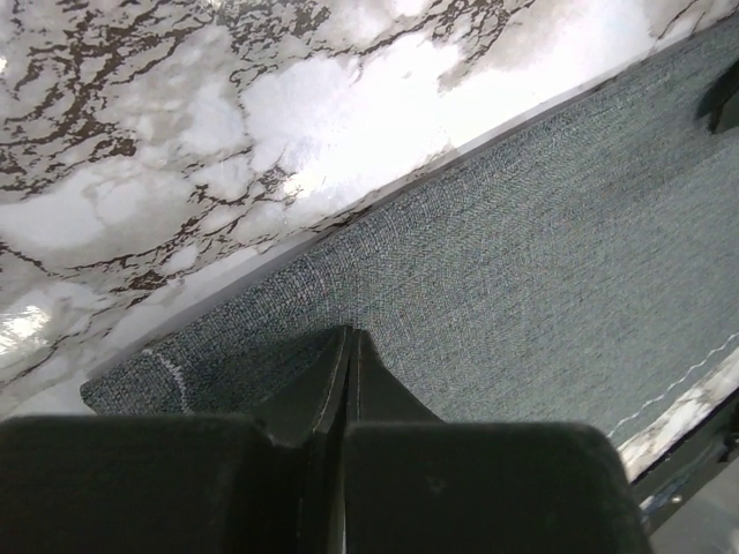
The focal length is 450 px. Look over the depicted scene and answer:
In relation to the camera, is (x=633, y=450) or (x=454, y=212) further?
(x=633, y=450)

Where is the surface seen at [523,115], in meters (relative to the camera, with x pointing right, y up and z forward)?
(0.051, 0.056, 0.151)

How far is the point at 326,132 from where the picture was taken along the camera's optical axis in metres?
0.121

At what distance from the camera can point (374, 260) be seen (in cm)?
14.1

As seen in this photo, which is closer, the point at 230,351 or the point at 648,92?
the point at 230,351

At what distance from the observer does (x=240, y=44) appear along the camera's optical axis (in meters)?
0.102

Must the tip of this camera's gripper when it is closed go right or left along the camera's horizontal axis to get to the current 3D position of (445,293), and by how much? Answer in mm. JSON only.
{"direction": "right", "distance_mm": 33}

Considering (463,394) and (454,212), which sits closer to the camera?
(454,212)

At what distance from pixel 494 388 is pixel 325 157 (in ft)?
0.445

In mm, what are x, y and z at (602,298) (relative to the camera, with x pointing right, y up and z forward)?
(112, -8, 219)

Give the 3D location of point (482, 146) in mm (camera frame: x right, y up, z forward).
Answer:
(36, 45, 148)

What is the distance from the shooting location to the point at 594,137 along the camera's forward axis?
0.167m

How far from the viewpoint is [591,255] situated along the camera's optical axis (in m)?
0.199

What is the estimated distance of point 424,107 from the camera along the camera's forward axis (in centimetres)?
13.2

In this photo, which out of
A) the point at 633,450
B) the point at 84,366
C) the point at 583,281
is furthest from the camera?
the point at 633,450

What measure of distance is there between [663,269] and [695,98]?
8.8 cm

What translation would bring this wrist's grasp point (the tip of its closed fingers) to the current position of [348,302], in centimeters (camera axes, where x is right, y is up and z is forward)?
(-0.1, 1.2, -0.6)

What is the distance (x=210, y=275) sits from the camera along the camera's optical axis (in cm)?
12.2

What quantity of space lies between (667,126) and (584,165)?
49mm

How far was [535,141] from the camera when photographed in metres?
0.154

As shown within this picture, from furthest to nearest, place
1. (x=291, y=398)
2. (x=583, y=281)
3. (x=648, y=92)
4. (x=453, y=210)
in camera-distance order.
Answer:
(x=583, y=281), (x=648, y=92), (x=453, y=210), (x=291, y=398)

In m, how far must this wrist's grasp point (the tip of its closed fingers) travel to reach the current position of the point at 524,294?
0.081

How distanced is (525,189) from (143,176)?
0.402 ft

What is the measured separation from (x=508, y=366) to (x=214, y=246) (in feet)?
0.469

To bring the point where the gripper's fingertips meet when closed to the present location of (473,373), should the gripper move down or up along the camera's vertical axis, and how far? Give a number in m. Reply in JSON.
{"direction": "down", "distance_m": 0.020}

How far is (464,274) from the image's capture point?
0.540 feet

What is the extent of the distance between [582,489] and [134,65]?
0.109 meters
